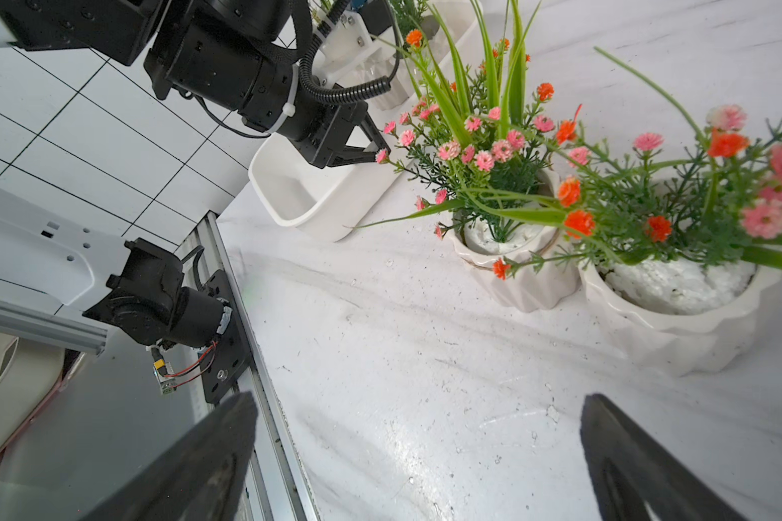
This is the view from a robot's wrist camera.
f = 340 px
Q1. How far is the potted gypsophila seen at <669, 226> from the tool's pointing line, up or down, in the wrist camera image?
A1. up: 2.5 centimetres

Q2. What depth does the camera see the potted gypsophila seen at <669, 226> at?
A2. about 13.5 centimetres

Q3. What's the distance between the gripper's fingertips and the small pot seen at <673, 343>?
A3. about 14.4 centimetres

Q4. I need to line up with the potted gypsophila seen at <669, 226>. How far sideways?
A4. right: 10.0 centimetres

